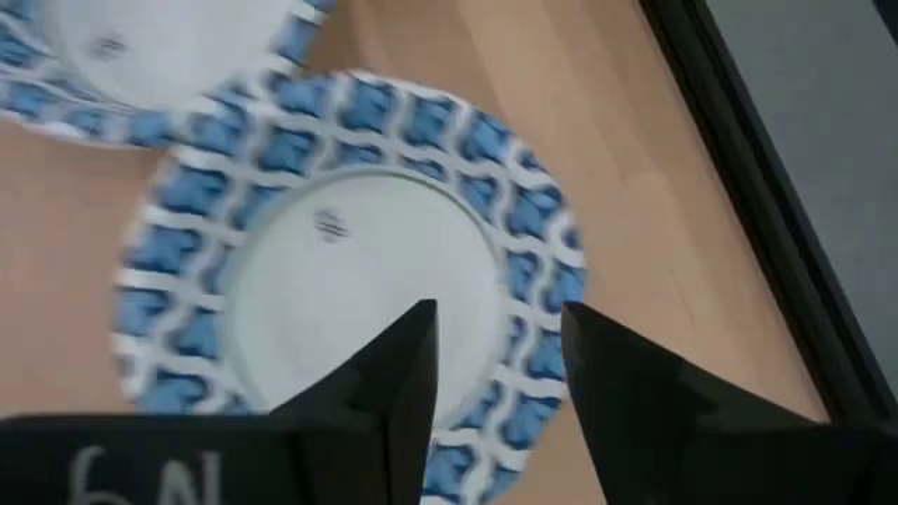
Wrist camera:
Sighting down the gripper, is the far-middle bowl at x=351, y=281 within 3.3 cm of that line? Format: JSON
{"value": false}
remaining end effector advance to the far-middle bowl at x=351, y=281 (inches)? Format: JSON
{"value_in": 3.8}
